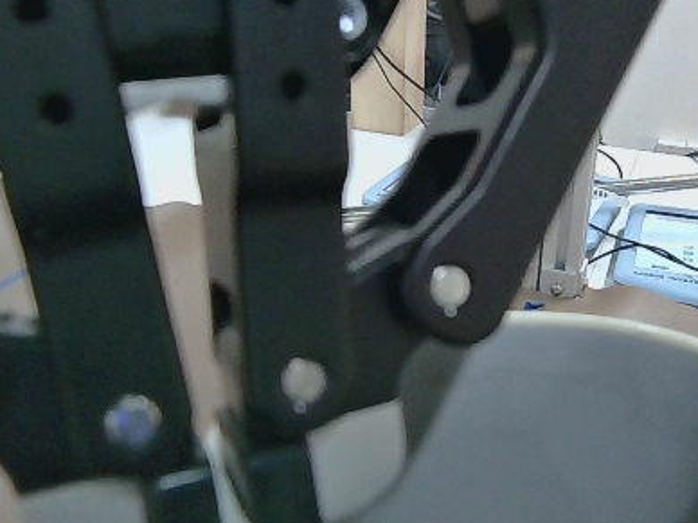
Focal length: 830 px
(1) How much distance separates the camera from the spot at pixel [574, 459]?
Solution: 15.3 centimeters
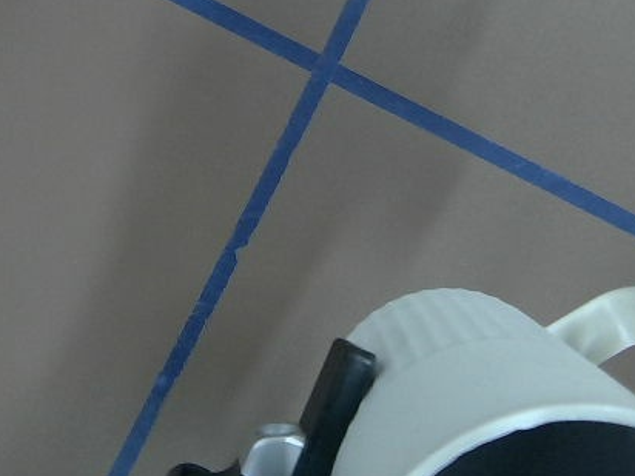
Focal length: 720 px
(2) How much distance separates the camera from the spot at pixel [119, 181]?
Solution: 35.9 centimeters
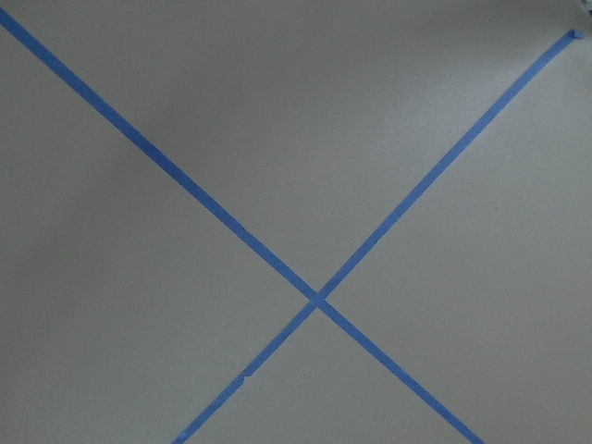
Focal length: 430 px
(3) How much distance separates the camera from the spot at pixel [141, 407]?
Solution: 40.2 centimeters
